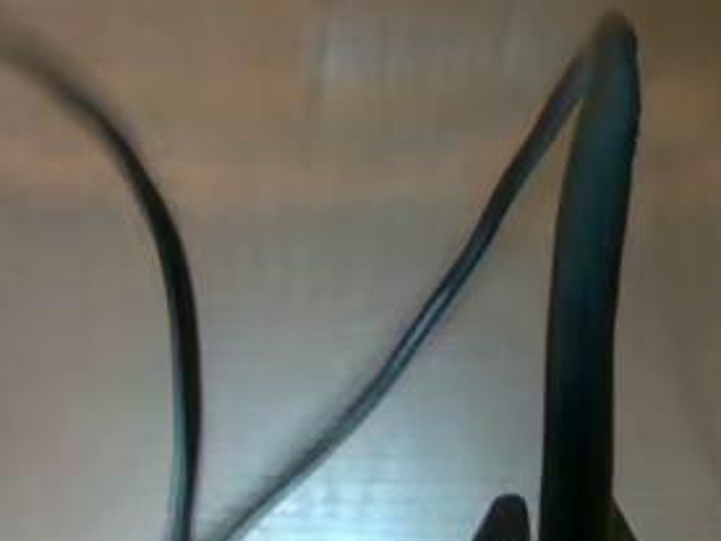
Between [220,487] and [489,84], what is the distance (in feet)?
0.476

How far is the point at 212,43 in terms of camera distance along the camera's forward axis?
0.263 metres

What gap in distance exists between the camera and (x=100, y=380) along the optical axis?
0.278 metres

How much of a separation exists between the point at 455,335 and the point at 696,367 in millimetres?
70

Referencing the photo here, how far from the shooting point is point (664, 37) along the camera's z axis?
22.7cm

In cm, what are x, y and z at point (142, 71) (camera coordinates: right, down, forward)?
(-6.3, -5.9, 27.0)

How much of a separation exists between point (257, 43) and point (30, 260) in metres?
0.097

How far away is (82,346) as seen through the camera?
27.9cm

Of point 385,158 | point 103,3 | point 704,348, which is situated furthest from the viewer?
point 103,3

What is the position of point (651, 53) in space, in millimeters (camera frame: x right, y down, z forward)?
(82, -61, 228)

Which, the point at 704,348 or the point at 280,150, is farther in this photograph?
the point at 280,150

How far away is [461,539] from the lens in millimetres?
250

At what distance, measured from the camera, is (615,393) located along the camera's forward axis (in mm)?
233

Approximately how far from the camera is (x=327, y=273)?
0.844 feet

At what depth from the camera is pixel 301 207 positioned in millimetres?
258

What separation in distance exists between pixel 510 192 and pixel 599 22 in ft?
0.178

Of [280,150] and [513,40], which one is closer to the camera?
[513,40]

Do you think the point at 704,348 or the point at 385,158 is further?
the point at 385,158

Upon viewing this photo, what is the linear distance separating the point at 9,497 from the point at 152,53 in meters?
0.144

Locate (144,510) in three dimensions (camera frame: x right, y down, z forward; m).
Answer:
(-0.064, 0.074, 0.276)

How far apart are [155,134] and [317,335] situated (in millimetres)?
77

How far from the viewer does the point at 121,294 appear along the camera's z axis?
10.83 inches

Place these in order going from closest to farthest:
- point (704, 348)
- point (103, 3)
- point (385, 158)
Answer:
1. point (704, 348)
2. point (385, 158)
3. point (103, 3)
